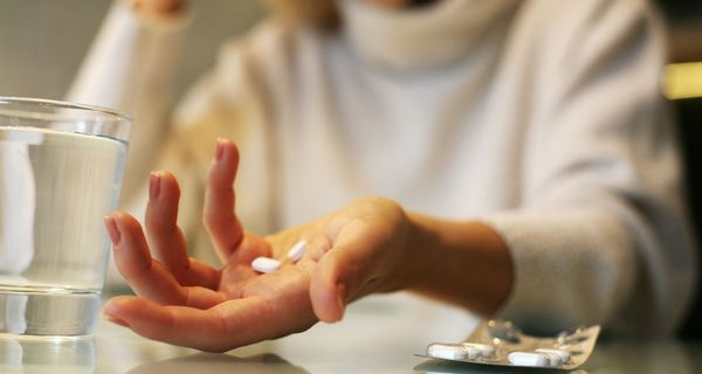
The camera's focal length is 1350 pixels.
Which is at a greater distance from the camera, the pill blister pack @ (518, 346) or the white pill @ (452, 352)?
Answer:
pill blister pack
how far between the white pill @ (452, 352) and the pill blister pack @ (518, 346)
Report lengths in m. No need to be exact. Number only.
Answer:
0.10
